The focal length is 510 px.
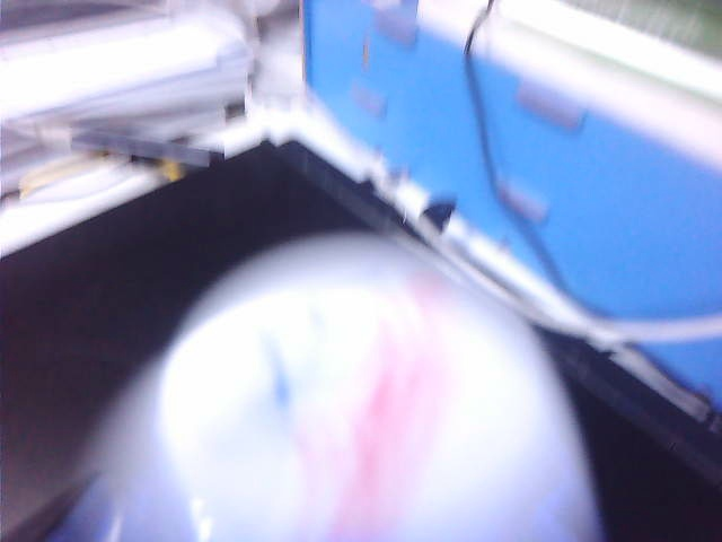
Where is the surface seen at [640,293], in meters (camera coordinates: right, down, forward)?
(0.143, 0.012, 0.270)

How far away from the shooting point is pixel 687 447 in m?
0.226

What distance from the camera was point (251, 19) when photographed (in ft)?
1.818

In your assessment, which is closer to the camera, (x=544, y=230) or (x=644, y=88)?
(x=644, y=88)

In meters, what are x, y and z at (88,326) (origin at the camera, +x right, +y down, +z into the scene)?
(-0.143, 0.029, 0.264)

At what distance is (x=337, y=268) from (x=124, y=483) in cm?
14.6

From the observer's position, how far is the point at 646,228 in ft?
0.837

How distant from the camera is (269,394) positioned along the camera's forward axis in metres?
0.233

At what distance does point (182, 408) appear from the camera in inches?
9.06

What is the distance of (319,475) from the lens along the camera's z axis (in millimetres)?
209

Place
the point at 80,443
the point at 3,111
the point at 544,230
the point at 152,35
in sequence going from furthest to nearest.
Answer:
the point at 152,35 → the point at 3,111 → the point at 544,230 → the point at 80,443

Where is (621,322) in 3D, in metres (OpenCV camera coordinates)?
(0.140, 0.029, 0.284)

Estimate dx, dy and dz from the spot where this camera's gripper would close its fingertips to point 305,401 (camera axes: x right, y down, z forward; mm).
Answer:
(-19, 22, 136)

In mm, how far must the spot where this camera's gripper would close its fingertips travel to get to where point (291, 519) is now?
119

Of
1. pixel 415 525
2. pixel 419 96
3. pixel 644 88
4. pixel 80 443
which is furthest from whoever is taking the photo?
pixel 419 96

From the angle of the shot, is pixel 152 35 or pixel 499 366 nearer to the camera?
pixel 499 366

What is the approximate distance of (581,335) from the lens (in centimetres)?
27.1

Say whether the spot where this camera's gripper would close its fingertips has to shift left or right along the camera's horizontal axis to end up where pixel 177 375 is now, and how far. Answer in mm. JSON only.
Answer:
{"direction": "left", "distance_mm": 81}

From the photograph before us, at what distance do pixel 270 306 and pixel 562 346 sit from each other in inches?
6.01

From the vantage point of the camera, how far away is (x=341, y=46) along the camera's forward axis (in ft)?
1.304

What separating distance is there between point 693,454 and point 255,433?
0.190m

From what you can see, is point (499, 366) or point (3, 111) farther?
point (3, 111)

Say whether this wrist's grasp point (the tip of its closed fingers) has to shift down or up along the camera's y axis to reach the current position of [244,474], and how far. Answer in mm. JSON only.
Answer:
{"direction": "down", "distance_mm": 46}

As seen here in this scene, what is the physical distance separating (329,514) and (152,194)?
0.777ft

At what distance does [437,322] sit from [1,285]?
0.239 meters

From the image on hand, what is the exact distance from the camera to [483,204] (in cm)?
33.7

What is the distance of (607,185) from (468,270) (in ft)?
0.276
